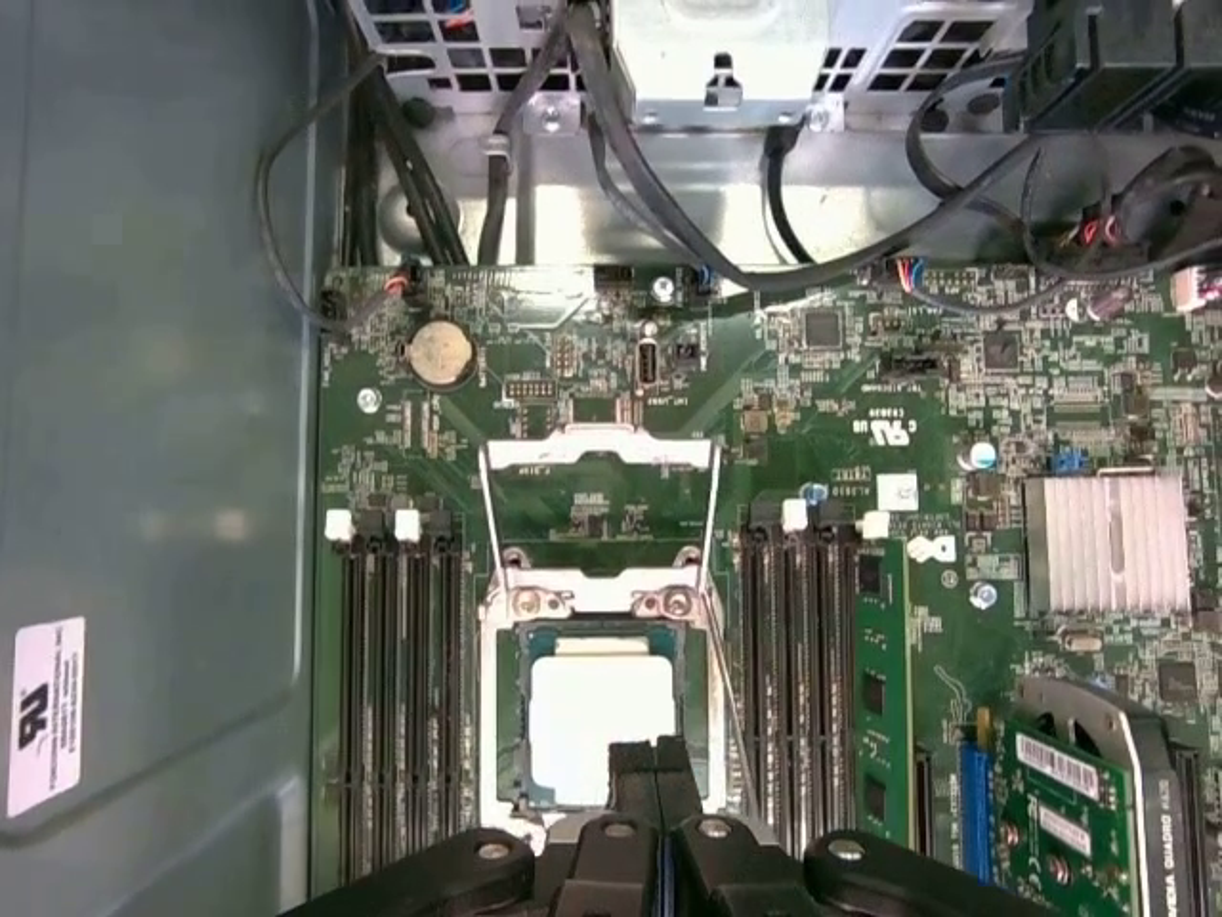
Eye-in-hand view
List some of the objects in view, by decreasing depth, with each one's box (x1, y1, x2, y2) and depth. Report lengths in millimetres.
- black cable: [342, 88, 378, 266]; 260 mm
- black cable: [372, 73, 470, 266]; 258 mm
- black cable: [764, 126, 815, 264]; 256 mm
- black cable: [905, 281, 1067, 317]; 237 mm
- black cable: [905, 55, 1022, 237]; 236 mm
- green motherboard: [313, 267, 1222, 892]; 232 mm
- silver heat sink: [1023, 474, 1190, 615]; 229 mm
- black cable: [342, 288, 403, 332]; 227 mm
- black cable: [477, 6, 567, 266]; 226 mm
- green RAM module: [853, 543, 916, 846]; 212 mm
- black cable: [254, 55, 386, 332]; 208 mm
- black cable: [569, 4, 1043, 292]; 180 mm

